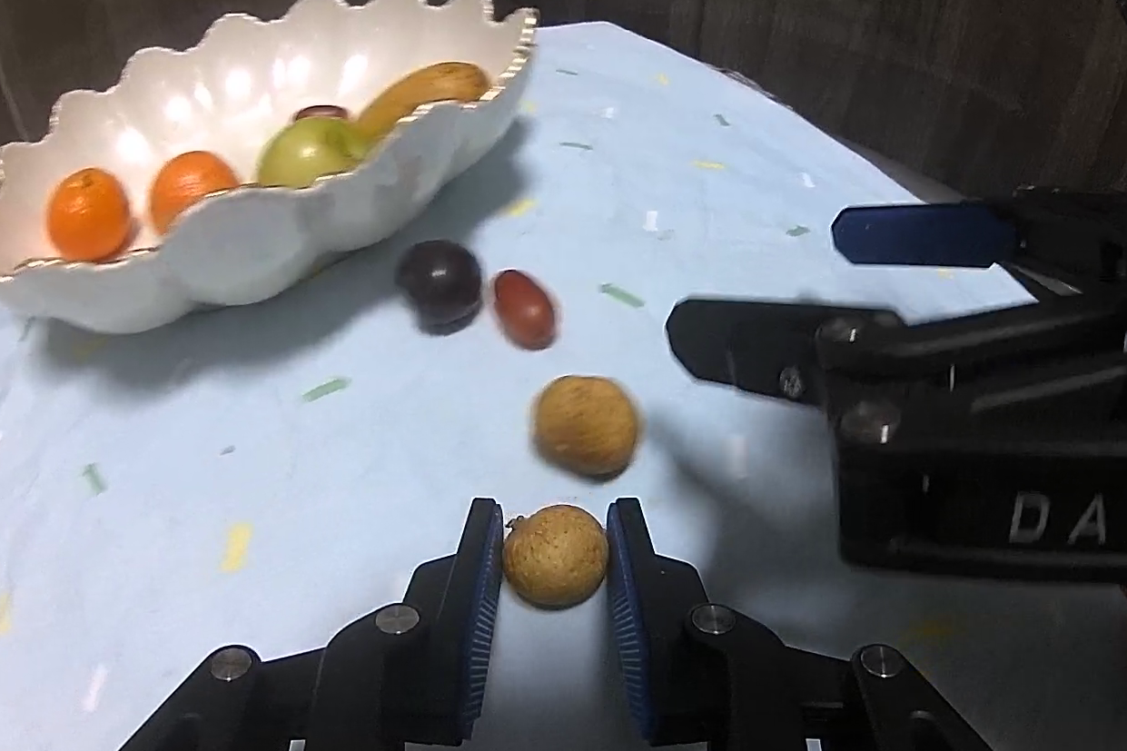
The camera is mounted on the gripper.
Horizontal move in the image needed to bring the glossy red oval fruit near (x=522, y=307) to the pale blue cloth near (x=88, y=511): left.
The glossy red oval fruit near (x=522, y=307) is placed, relative to the white scalloped bowl near (x=224, y=93), to the right in this shot.
toward the white scalloped bowl near (x=224, y=93), the camera-relative depth direction for the round brown fruit near (x=558, y=548): farther
If the robot picked up the white scalloped bowl near (x=224, y=93), it would carry it to the round brown fruit near (x=558, y=548) by moving it to the right in the frame.
the white scalloped bowl near (x=224, y=93) is the destination; in depth from the camera, the pale blue cloth near (x=88, y=511) goes farther
The way the pale blue cloth near (x=88, y=511) must go, vertically in the frame, to land at the glossy red oval fruit near (x=522, y=307) is up.
the depth move for the white scalloped bowl near (x=224, y=93) to reach the glossy red oval fruit near (x=522, y=307), relative to the camera, is closer
